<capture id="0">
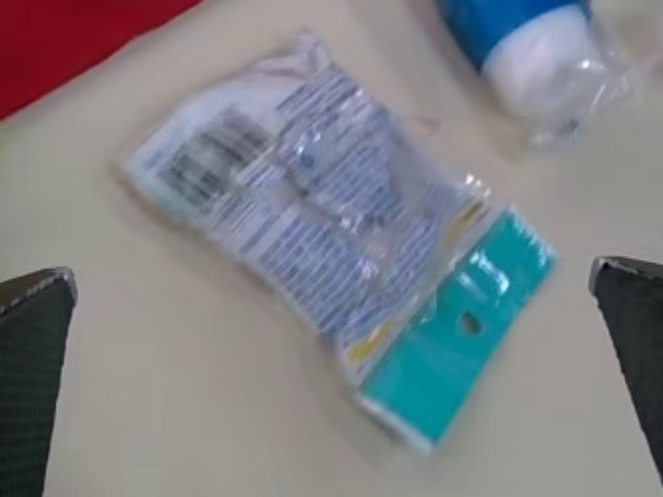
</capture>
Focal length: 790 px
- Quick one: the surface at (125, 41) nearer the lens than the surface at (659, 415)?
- no
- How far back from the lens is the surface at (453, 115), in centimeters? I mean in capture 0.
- about 22.8cm
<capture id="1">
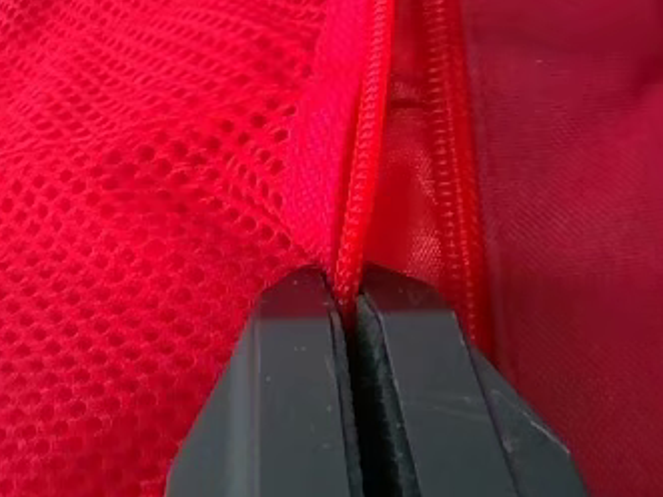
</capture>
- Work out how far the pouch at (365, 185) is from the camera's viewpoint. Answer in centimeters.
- about 10.1cm
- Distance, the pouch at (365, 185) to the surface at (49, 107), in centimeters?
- about 6.7cm
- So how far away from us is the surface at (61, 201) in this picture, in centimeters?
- about 12.2cm
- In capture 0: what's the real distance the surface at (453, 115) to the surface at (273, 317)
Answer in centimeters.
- about 9.1cm
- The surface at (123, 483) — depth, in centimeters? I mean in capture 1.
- about 10.4cm
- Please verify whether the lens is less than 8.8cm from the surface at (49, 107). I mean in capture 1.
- no
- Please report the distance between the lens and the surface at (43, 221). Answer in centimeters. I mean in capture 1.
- about 12.2cm
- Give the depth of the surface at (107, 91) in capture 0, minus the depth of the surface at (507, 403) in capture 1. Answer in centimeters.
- 11.4cm
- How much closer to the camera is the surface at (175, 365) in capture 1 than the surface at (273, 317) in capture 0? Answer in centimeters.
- 6.5cm
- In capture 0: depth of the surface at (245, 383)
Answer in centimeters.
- about 16.3cm
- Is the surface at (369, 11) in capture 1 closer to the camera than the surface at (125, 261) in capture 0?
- yes
